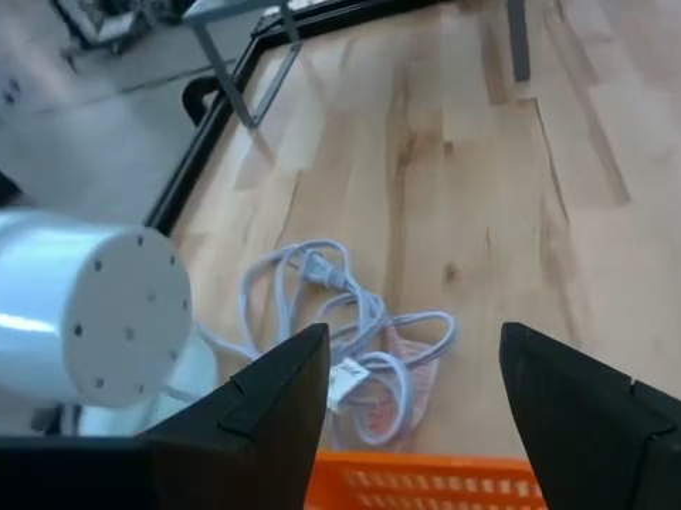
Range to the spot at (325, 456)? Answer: 19.7 centimetres.
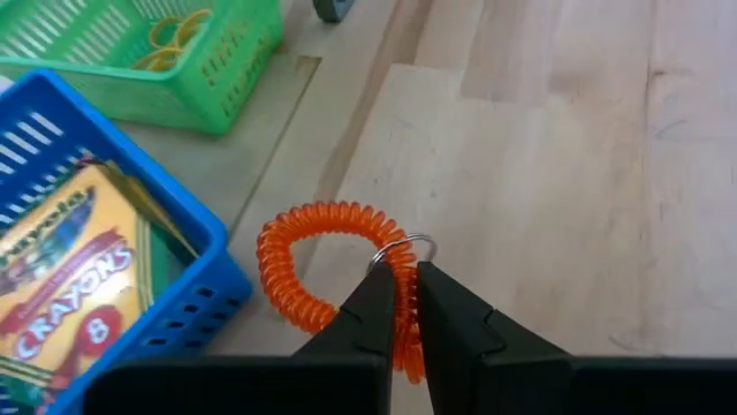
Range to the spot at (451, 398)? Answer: 7.2 centimetres.
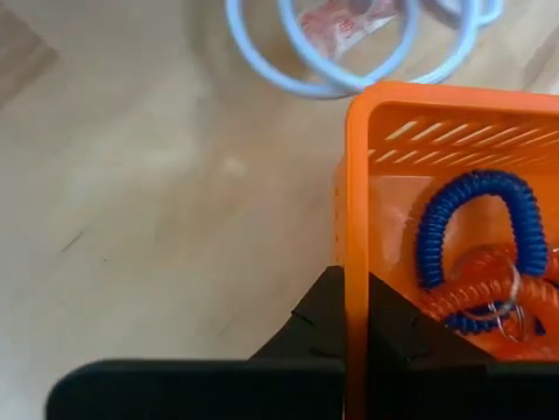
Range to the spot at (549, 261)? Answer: 14.1 centimetres.
